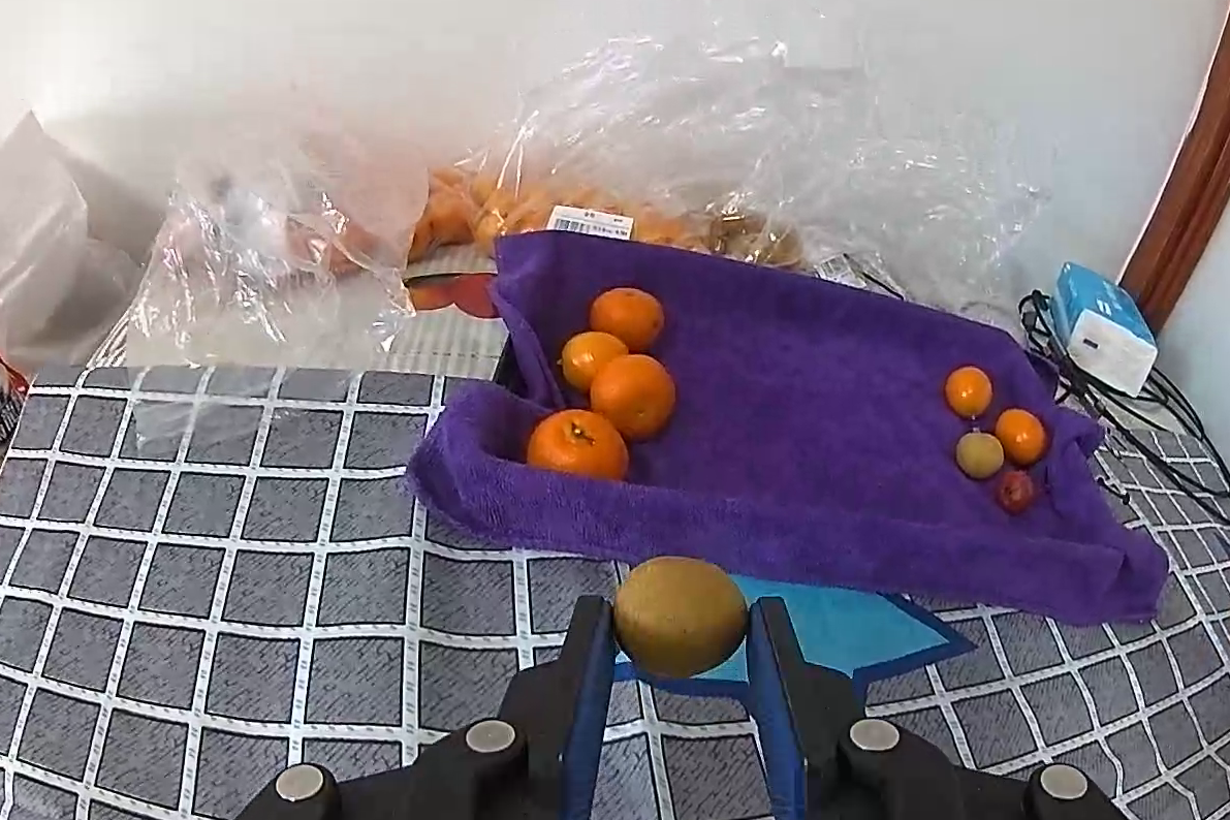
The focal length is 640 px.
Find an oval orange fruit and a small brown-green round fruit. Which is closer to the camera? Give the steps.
Oval orange fruit: at (634, 391), depth ~ 28.0 cm
Small brown-green round fruit: at (680, 610), depth ~ 11.0 cm
Depths: 11.0 < 28.0
Closer to the camera: small brown-green round fruit
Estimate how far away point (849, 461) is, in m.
0.322
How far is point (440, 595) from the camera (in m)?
0.225
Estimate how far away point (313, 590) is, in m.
0.211
